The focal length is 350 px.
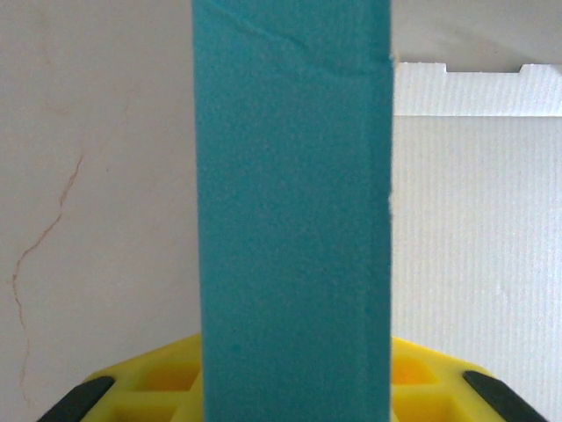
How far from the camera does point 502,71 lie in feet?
0.590

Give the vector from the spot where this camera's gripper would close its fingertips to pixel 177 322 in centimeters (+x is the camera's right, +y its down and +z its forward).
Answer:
(-5.5, 2.2, 8.2)

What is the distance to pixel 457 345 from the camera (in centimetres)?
18.6

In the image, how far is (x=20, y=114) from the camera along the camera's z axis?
0.544ft

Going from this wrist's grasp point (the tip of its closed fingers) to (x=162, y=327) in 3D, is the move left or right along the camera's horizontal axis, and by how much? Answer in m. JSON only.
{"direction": "left", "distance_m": 0.063}

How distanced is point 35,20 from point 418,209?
211 mm

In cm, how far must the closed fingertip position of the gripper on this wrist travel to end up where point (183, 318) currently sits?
9.9

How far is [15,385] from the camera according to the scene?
172 millimetres

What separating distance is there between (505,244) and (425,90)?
0.306 ft

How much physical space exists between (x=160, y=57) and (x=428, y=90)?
13.7 centimetres

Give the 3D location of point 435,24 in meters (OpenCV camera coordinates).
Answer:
(0.080, -0.096, 0.176)

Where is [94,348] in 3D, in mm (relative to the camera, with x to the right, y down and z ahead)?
(-95, 70, 174)

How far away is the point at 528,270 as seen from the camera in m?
0.186

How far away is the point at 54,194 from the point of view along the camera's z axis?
16.9 centimetres

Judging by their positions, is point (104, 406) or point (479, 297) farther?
point (479, 297)

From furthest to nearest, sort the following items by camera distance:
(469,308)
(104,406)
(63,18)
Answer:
(469,308) → (63,18) → (104,406)

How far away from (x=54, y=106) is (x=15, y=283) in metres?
0.089

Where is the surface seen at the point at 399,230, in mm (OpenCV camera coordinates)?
(61, 11, 180)

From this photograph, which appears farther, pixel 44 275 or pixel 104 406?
pixel 44 275

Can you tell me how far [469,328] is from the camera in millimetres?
186

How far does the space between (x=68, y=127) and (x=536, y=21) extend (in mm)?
245

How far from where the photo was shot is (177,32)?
0.169 meters

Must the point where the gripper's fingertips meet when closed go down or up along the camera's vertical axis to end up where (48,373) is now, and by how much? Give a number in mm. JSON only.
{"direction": "down", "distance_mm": 47}

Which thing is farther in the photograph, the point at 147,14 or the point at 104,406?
the point at 147,14

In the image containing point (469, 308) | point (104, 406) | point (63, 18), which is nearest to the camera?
point (104, 406)

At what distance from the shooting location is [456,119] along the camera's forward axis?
179 millimetres

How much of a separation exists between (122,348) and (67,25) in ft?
0.529
